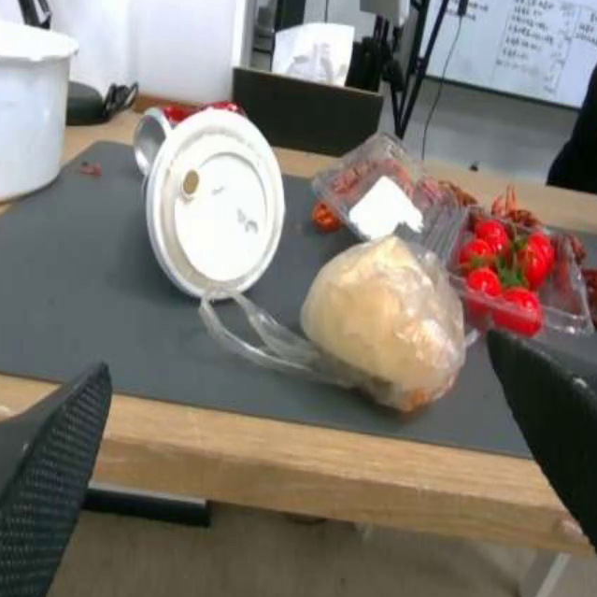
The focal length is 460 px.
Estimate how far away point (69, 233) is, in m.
0.347
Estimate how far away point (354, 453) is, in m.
0.214
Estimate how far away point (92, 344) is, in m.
0.247
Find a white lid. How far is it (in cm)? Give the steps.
Location: (213, 193)
Edges: (147, 208), (283, 195)
Size in the image = sqrt((283 - 147)^2 + (208 - 195)^2) = 137 px
True size: about 8.8 cm
Depth = focal length * true size / size in the image = 460 * 8.8 / 137 = 29.5 cm
